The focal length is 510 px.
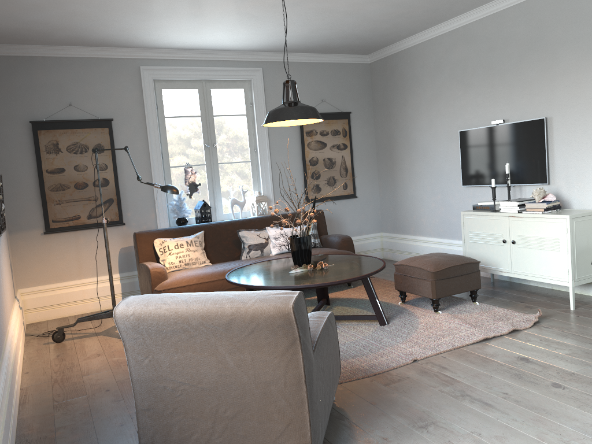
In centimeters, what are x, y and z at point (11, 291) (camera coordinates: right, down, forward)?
(-241, 61, 435)

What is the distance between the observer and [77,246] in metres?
5.35

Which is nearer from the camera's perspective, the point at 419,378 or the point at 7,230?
the point at 419,378

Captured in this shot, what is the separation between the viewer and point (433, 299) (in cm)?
419

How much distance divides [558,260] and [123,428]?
342cm

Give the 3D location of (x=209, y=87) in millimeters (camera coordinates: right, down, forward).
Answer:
(-1005, -1524, 5961)

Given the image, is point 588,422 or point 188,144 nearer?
point 588,422

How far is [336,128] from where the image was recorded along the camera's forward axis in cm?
665

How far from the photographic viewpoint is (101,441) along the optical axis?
259cm

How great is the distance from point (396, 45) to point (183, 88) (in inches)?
104

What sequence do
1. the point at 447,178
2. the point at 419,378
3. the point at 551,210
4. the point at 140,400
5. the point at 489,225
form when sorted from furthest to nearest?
the point at 447,178 → the point at 489,225 → the point at 551,210 → the point at 419,378 → the point at 140,400

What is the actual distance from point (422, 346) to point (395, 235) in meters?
3.40

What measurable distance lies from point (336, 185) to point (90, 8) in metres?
3.58

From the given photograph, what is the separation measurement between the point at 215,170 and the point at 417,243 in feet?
8.65

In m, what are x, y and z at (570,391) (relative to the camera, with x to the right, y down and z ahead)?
(1.44, 0.91, 2.70)

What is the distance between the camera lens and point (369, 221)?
22.9 ft

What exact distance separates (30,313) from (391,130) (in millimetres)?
4672

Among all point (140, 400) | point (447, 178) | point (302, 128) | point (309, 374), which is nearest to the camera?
point (309, 374)

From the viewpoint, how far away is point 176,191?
14.0ft

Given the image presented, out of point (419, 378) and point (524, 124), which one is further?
point (524, 124)

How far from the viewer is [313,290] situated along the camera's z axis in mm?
5475

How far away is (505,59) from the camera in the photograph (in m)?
4.96

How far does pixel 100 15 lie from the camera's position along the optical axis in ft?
14.3
